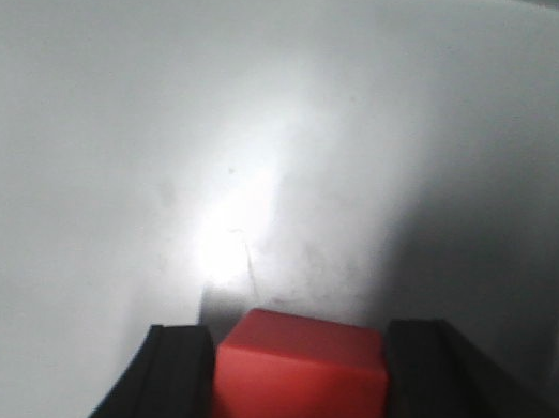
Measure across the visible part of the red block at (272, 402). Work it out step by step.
Physical size ≈ 3.3 cm
Opposite edges: (213, 398), (383, 411)
Apparent size = √((383 - 213)² + (411 - 398)²) = 170 px
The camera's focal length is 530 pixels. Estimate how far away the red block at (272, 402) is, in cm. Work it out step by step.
Distance = focal length × physical size / apparent size = 530 × 3.3 / 170 = 10.3 cm
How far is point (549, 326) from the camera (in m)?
0.139
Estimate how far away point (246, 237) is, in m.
0.154
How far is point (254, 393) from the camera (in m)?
0.103
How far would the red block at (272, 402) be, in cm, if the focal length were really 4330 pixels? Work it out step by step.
Distance = focal length × physical size / apparent size = 4330 × 3.3 / 170 = 84.1 cm
